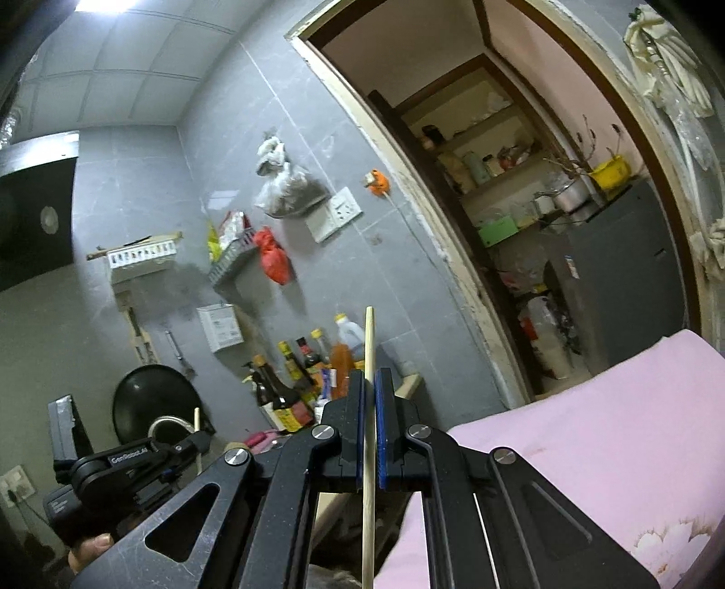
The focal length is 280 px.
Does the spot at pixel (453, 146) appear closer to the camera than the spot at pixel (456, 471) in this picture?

No.

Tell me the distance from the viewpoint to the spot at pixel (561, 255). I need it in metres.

Roughly 0.939 m.

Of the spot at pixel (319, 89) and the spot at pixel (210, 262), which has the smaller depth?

The spot at pixel (319, 89).

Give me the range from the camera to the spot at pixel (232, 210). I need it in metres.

Roughly 0.931 m.

